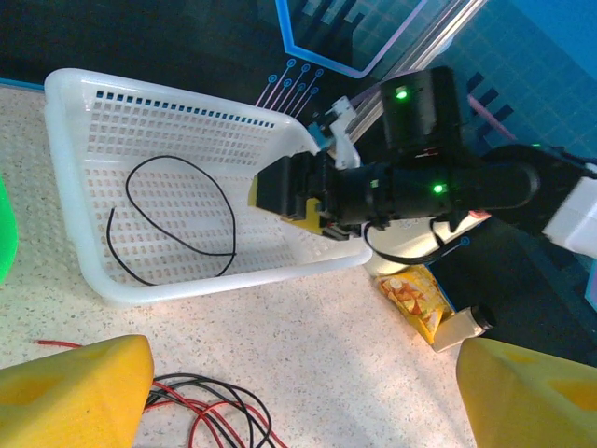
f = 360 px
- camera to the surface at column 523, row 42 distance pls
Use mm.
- 626 mm
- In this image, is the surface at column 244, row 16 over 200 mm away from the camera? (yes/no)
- yes
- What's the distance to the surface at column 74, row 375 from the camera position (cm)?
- 6.9 cm
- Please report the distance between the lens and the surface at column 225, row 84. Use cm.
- 62.1 cm
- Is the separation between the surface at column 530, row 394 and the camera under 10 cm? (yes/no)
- yes
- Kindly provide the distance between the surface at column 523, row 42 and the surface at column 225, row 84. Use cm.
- 52.4 cm
